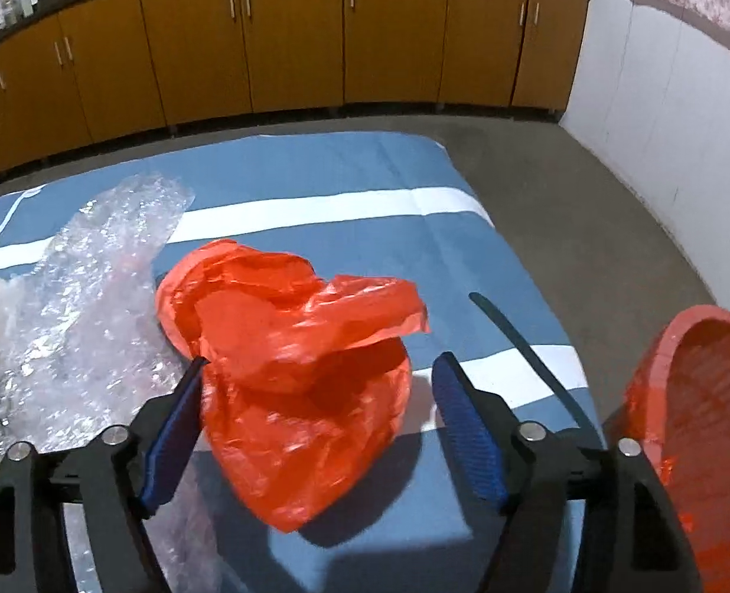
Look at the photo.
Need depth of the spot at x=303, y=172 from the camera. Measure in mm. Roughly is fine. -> Estimated at 254 mm.
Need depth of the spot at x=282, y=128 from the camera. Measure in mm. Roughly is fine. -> Estimated at 1321 mm.
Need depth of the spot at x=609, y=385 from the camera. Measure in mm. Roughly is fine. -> Estimated at 694 mm.
